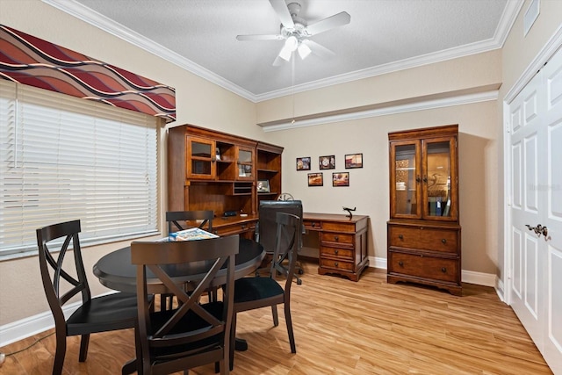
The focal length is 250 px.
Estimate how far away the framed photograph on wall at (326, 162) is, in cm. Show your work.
Opposite edges: (318, 162), (335, 162)
Actual size ≈ 27.7 cm
Size in pixels = 335 - 318 = 17 px
Depth = focal length × actual size / size in pixels = 250 × 27.7 / 17 = 407.4 cm
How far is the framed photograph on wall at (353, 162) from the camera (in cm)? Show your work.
Opposite edges: (344, 161), (363, 161)
Actual size ≈ 29.7 cm
Size in pixels = 363 - 344 = 19 px
Depth = focal length × actual size / size in pixels = 250 × 29.7 / 19 = 390.8 cm
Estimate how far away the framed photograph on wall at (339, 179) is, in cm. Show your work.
Opposite edges: (332, 179), (349, 179)
Actual size ≈ 28.8 cm
Size in pixels = 349 - 332 = 17 px
Depth = focal length × actual size / size in pixels = 250 × 28.8 / 17 = 423.5 cm
